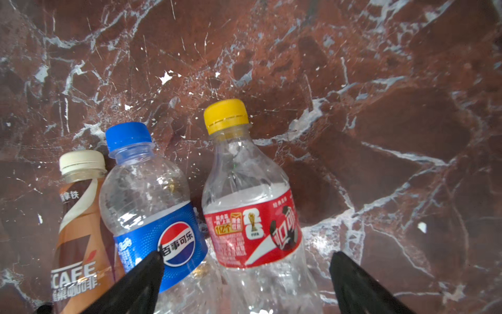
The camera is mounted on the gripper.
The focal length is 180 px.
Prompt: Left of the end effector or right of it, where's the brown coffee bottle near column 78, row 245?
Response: Left

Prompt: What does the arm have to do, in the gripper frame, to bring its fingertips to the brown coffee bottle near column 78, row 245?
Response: Left: 13.0 cm, then down: 3.3 cm, then forward: 3.6 cm

